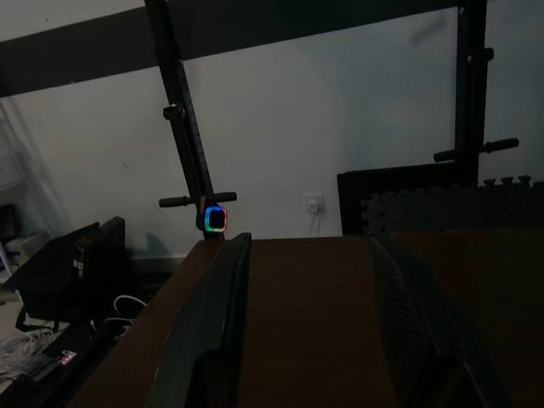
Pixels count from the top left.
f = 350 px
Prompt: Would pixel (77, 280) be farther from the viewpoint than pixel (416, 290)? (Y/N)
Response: Y

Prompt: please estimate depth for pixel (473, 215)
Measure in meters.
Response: 1.048

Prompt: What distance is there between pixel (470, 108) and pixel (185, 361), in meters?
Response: 1.132

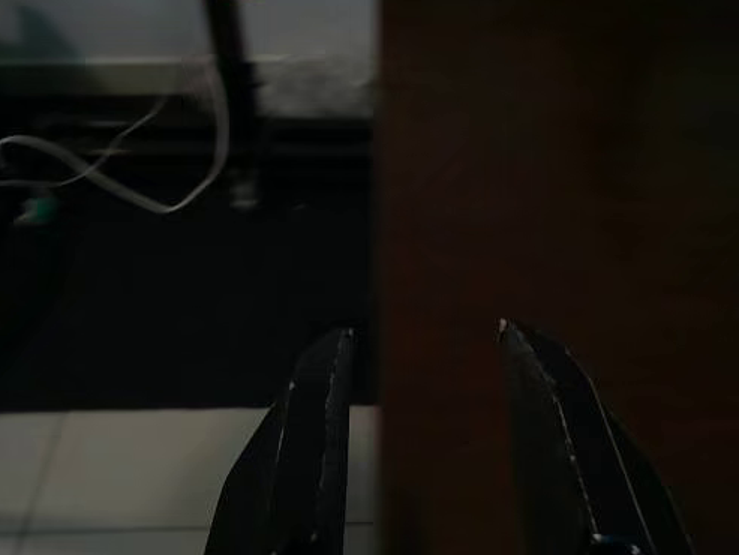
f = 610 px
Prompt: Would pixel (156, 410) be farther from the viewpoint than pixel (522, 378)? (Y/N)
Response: Y

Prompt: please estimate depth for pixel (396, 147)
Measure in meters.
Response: 0.325

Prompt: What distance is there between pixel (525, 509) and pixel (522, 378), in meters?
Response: 0.020

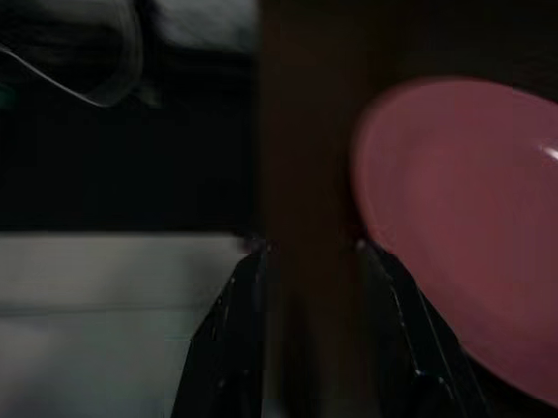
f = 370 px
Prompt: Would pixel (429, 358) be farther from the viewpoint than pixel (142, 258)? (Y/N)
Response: N

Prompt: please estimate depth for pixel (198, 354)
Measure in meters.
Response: 0.072

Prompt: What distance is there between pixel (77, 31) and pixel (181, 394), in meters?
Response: 1.140

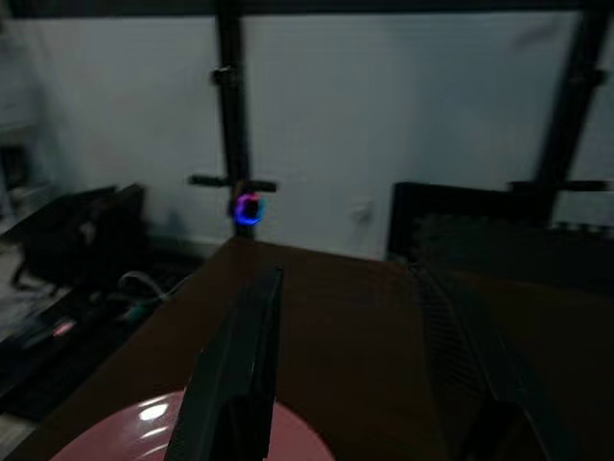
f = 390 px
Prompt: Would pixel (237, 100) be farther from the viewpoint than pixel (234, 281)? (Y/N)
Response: Y

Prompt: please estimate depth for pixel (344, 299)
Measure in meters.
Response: 0.406

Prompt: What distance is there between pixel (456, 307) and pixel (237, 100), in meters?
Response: 0.934

